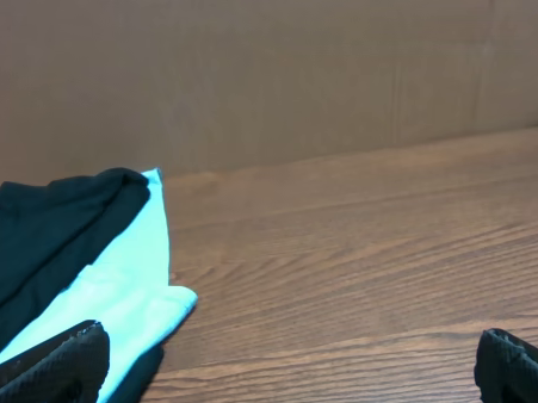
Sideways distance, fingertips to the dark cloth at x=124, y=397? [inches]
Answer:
left by 4.7 in
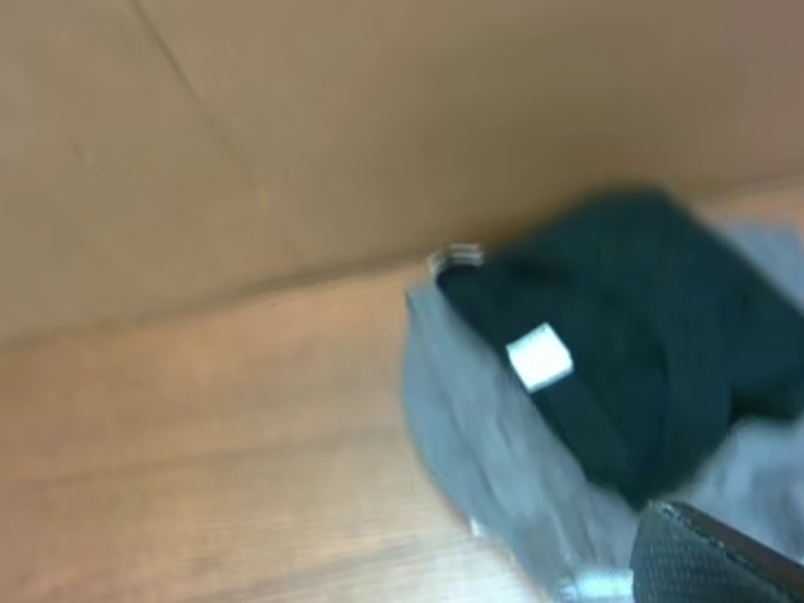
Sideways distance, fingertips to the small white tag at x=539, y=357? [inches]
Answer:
right by 6.1 in
